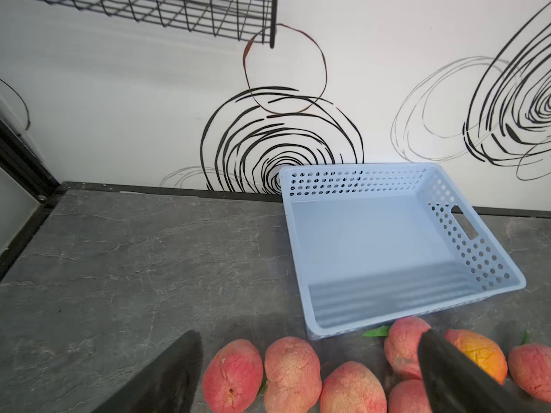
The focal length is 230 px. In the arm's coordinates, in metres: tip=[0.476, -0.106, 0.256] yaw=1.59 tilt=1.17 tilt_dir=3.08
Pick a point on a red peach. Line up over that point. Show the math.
Red peach: at (401, 343)
Where the gripper would land: (274, 385)
Gap right in the image ≈ 0.153 m
Gap up in the image ≈ 0.042 m
Image right, in the arm's axes = (cos(yaw), sin(yaw)) = (cos(1.59), sin(1.59)) = (-0.019, 1.000)
Image up, in the arm's axes = (-sin(yaw), cos(yaw)) = (-1.000, -0.019)
Move = gap right × image right + gap up × image up = 0.153 × (-0.019, 1.000) + 0.042 × (-1.000, -0.019) = (-0.045, 0.152) m
New position = tip + move = (0.476, -0.106) + (-0.045, 0.152) = (0.431, 0.046) m
Distance to move = √((-0.045)² + 0.152²) = 0.159 m
Lined up already (within 0.02 m)? 0.159 ≥ 0.02, so no
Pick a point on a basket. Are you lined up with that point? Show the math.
Basket: at (392, 257)
Where the gripper would land: (274, 385)
Gap right in the image ≈ 0.201 m
Gap up in the image ≈ 0.184 m
Image right, in the arm's axes = (cos(yaw), sin(yaw)) = (cos(1.59), sin(1.59)) = (-0.019, 1.000)
Image up, in the arm's axes = (-sin(yaw), cos(yaw)) = (-1.000, -0.019)
Move = gap right × image right + gap up × image up = 0.201 × (-0.019, 1.000) + 0.184 × (-1.000, -0.019) = (-0.188, 0.198) m
New position = tip + move = (0.476, -0.106) + (-0.188, 0.198) = (0.288, 0.092) m
Distance to move = √((-0.188)² + 0.198²) = 0.273 m
Lined up (within 0.02 m)? 0.273 ≥ 0.02, so no
